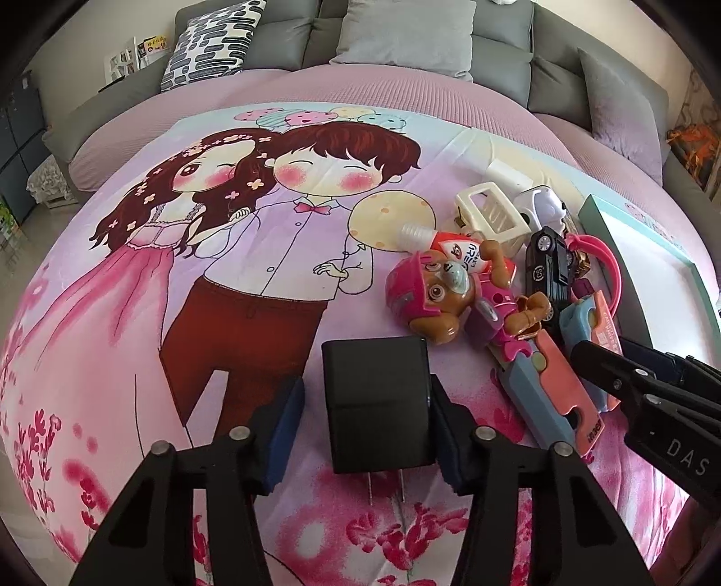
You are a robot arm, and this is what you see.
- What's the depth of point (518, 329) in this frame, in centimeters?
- 10.9 cm.
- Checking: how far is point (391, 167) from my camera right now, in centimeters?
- 21.2 cm.
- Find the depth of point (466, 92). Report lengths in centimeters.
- 44.2 cm.
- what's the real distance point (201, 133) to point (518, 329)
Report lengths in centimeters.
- 37.9 cm.
